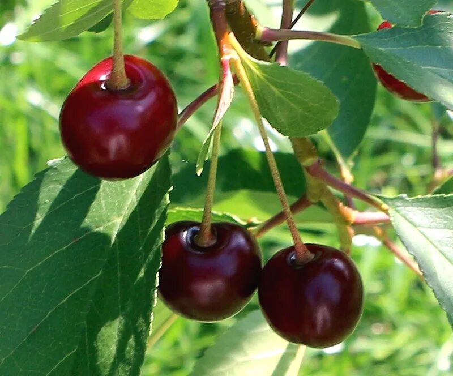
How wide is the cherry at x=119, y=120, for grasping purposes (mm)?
22 millimetres
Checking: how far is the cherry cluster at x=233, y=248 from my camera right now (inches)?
9.1 inches
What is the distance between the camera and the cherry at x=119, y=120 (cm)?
20.2 centimetres
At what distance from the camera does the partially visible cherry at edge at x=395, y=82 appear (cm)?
26.3 centimetres
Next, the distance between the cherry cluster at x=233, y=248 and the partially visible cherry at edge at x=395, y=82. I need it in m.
0.060 metres
